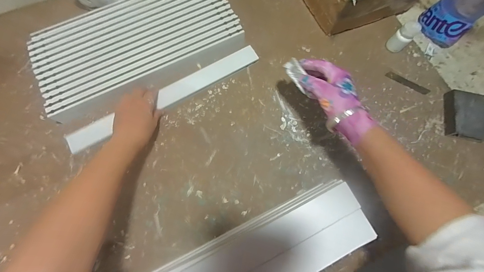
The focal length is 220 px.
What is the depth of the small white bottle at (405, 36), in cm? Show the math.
Endpoints: (417, 22), (389, 50)
Real span ≈ 8.9 cm
Apparent span = √((417 − 389)² + (50 − 22)²) = 40 px
Depth = focal length × real span ÷ apparent span = 220 × 8.9 ÷ 40 = 49.0 cm
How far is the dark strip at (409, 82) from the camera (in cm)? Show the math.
Endpoints: (386, 73), (428, 93)
Real span ≈ 10.3 cm
Apparent span = √((428 − 386)² + (93 − 73)²) = 47 px
Depth = focal length × real span ÷ apparent span = 220 × 10.3 ÷ 47 = 48.2 cm
